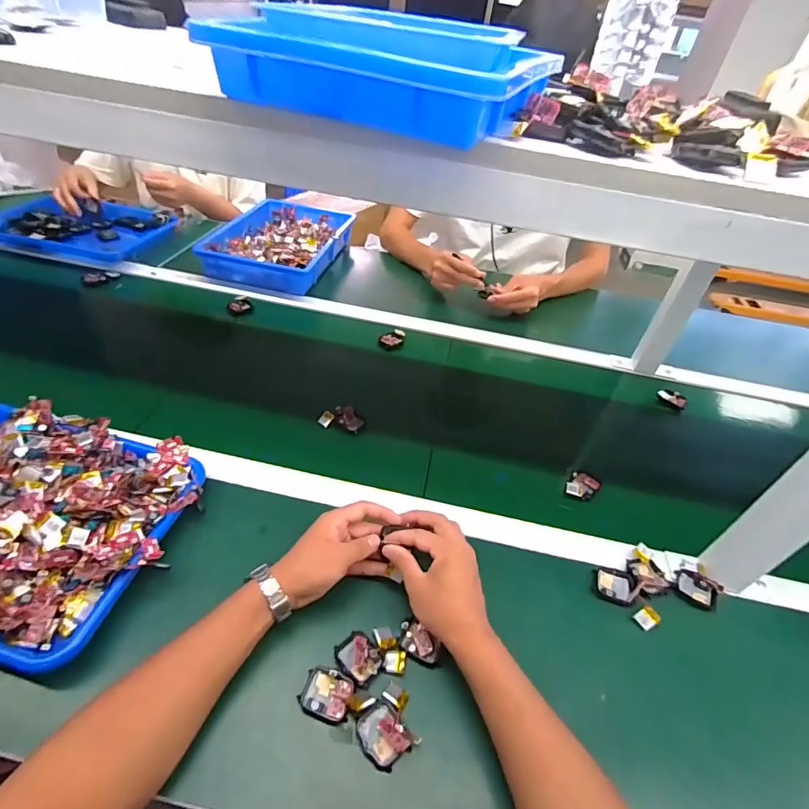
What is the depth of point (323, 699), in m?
0.423
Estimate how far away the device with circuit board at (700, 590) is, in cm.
54.1
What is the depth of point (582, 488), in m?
0.639
